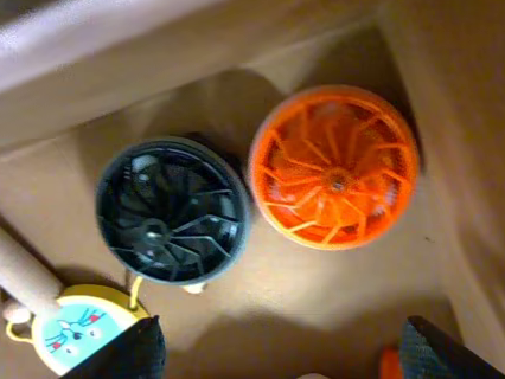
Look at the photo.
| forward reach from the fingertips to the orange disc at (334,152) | 1.8 in |
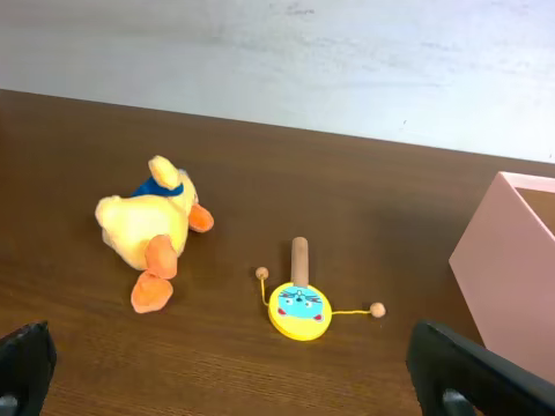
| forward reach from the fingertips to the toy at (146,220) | 7.8 in |
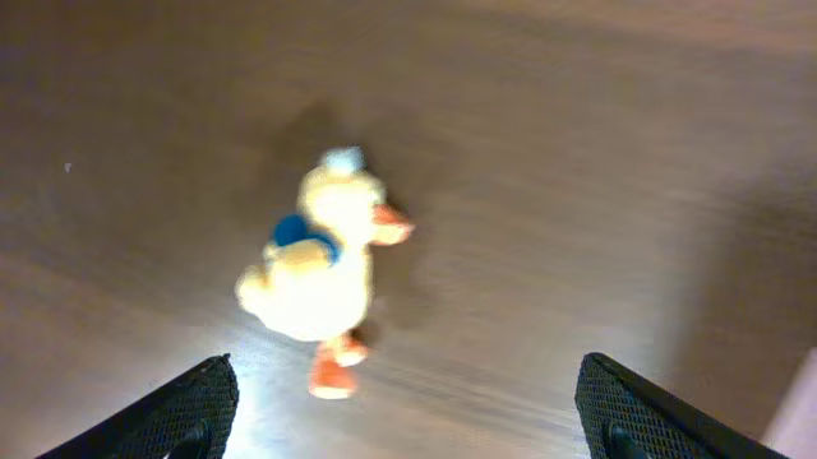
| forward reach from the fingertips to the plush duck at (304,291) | 4.6 in |
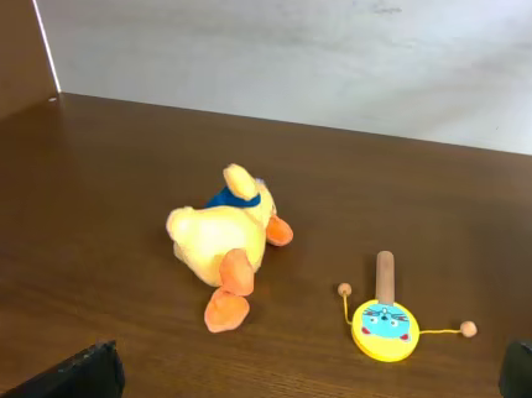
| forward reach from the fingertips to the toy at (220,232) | 7.8 in |
